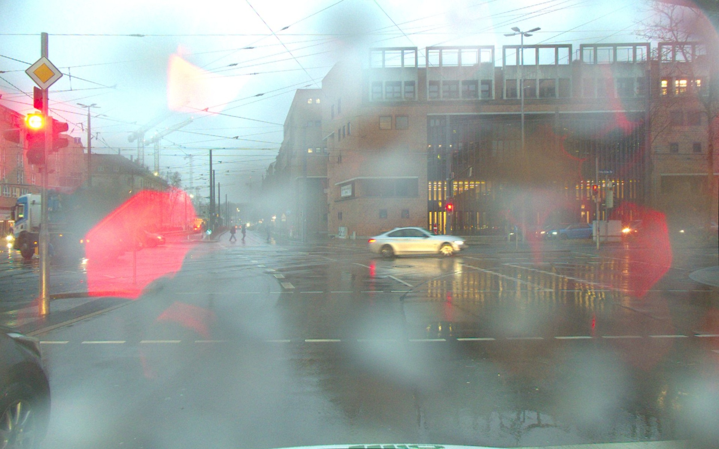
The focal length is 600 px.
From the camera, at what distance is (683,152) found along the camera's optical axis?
6539cm

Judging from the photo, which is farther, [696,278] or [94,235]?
[94,235]

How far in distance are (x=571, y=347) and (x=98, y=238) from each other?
26477mm

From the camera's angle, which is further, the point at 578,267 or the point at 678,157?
the point at 678,157

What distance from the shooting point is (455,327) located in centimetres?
902

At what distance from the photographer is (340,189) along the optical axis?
76.9 m

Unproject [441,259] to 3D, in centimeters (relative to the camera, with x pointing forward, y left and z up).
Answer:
(2555, -322, -154)

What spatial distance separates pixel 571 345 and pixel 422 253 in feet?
66.2

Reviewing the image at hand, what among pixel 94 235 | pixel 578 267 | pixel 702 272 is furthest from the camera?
pixel 578 267

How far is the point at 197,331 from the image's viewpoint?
8.24 metres

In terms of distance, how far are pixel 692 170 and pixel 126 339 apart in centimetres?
6945

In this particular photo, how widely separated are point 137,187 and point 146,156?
1.87ft

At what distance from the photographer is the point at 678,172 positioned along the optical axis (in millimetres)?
65418

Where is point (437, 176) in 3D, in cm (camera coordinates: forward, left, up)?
(6652, -795, 466)

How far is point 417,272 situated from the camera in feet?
91.8

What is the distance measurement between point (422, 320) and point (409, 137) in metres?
58.0

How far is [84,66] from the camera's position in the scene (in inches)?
410

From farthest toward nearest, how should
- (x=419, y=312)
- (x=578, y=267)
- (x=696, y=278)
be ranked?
1. (x=578, y=267)
2. (x=696, y=278)
3. (x=419, y=312)

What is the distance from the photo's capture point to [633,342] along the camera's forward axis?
7.95m

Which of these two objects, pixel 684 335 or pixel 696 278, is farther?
pixel 696 278

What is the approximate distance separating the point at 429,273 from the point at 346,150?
45950mm

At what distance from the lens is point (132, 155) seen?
35.7 feet

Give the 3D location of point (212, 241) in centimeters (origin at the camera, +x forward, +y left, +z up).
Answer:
(5679, 1440, -185)
